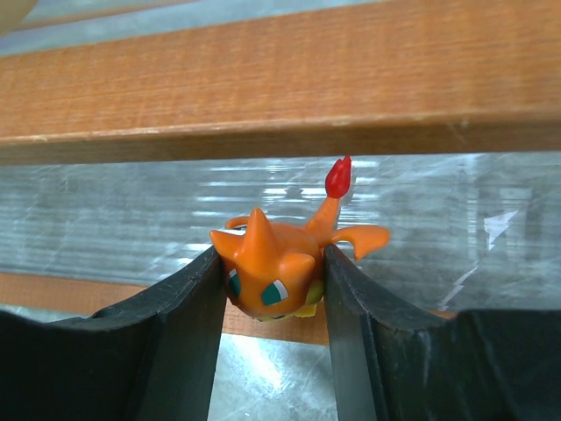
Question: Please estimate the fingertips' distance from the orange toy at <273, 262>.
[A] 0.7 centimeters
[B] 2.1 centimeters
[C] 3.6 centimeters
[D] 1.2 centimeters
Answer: C

